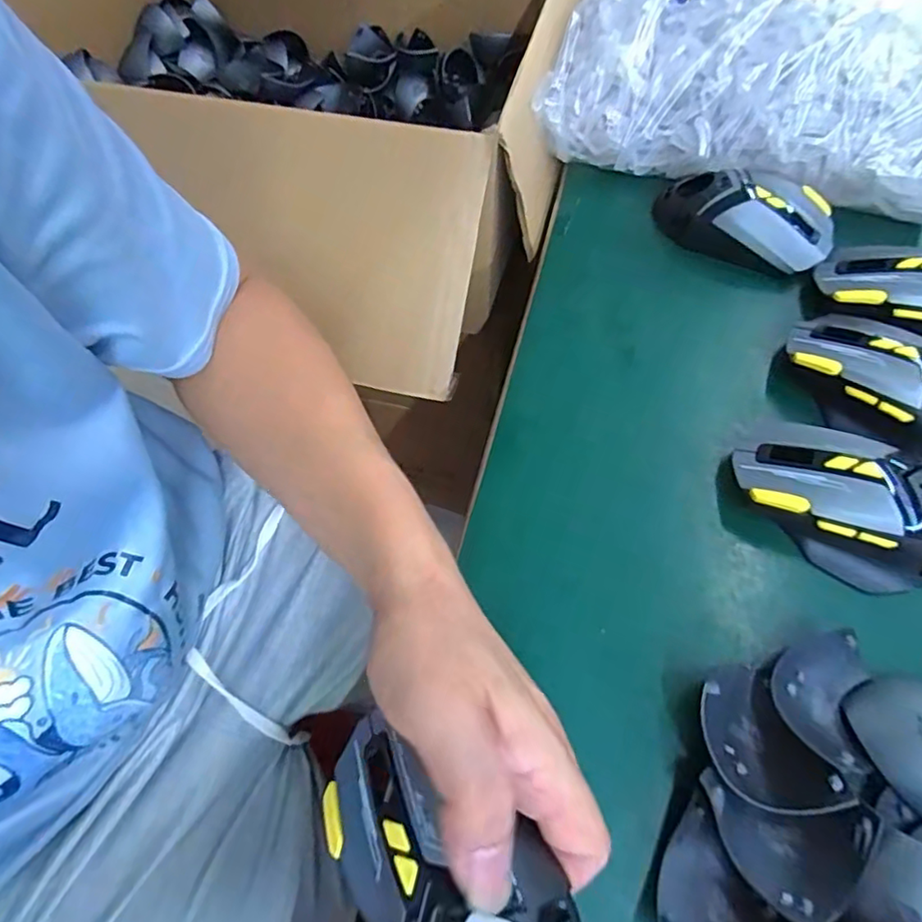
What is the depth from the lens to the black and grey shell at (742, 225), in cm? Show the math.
Edge pixels: (655, 199), (832, 248)
Physical size parallel to the image plane ≈ 13.2 cm
Size in pixels = √((832 − 655)² + (248 − 199)²) = 184 px
Focal length ≈ 580 px
Distance = focal length × physical size ÷ size in pixels = 580 × 13.2 ÷ 184 = 41.6 cm
